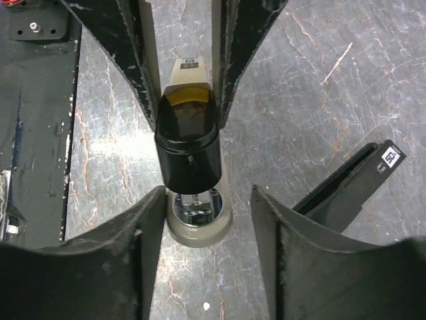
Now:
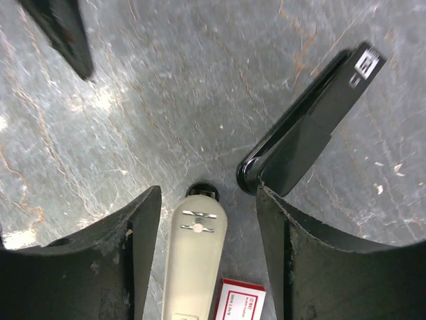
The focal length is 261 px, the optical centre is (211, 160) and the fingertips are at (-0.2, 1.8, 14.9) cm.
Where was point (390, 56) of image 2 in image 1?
[407, 153]
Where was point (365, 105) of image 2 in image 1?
[387, 189]
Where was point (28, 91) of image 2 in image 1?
[119, 134]
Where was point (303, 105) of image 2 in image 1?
[336, 180]
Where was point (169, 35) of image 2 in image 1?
[236, 111]
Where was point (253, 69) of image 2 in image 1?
[297, 146]
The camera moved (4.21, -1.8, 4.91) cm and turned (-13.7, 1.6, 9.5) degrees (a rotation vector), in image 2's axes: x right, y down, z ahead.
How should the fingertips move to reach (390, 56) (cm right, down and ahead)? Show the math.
Match in image 1: (407, 153)
Lens distortion: small
With the camera's turn undone = (407, 153) rotated by (13.7, -1.6, -9.5) degrees = (396, 57)
Disparity in x = 396 − 390 = 6 px, too small to triangulate
Estimated depth ≈ 23.1 cm
Right of the camera ≈ 16.0 cm
Down from the camera ≈ -9.3 cm
From the fingertips = (right, down, depth) − fingertips = (16.0, -9.3, 23.1) − (-0.2, 1.8, 14.9) = (16.2, -11.1, 8.2) cm
Between the fingers? no
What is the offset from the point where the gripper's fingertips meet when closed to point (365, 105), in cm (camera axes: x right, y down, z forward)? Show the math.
Match in image 1: (387, 189)
Lens distortion: small, but the parallax is too slight for a reliable depth
Estimated depth ≈ 23.3 cm
Right of the camera = (x − centre x) × depth ÷ focal length = (365 − 211) × 23.3 ÷ 261 = 13.7 cm
Down from the camera = (y − centre y) × depth ÷ focal length = (105 − 160) × 23.3 ÷ 261 = -4.9 cm
From the fingertips = (right, down, depth) − fingertips = (13.7, -4.9, 23.3) − (-0.2, 1.8, 14.9) = (13.9, -6.7, 8.4) cm
Between the fingers? no
